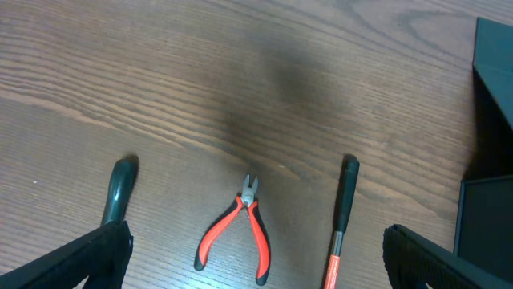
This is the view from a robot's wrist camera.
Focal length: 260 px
Q1. If the robot picked up the curved black-and-red handle near (221, 223), which horizontal direction would it need to carry it to reach the black handle near (123, 176)?
A1. Left

Q2. quick one: in the image, would the curved black-and-red handle near (221, 223) go down or up to get to the black handle near (123, 176)?
A2. Up

Q3. Picture the gripper moving 26 cm forward the way it points: would its fingertips end up past the curved black-and-red handle near (221, 223)? Yes or no?
A3. Yes

